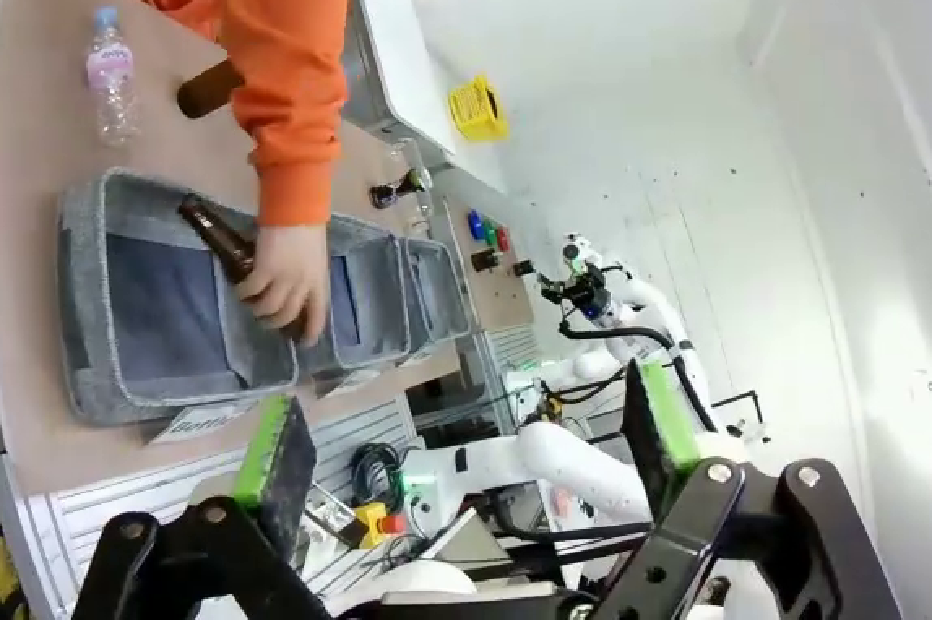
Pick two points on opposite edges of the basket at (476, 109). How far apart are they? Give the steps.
Physical span ≈ 28.8 cm
Edges: (467, 85), (487, 140)
Span in the image = sqrt((487 - 467)^2 + (140 - 85)^2) = 59 px
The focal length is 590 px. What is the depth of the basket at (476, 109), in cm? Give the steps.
Depth = focal length * physical span / span in the image = 590 * 28.8 / 59 = 288.0 cm
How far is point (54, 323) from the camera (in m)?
0.465
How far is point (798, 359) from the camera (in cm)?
327.8
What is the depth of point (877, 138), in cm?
212.3
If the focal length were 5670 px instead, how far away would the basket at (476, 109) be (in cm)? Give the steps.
Depth = focal length * physical span / span in the image = 5670 * 28.8 / 59 = 2767.7 cm
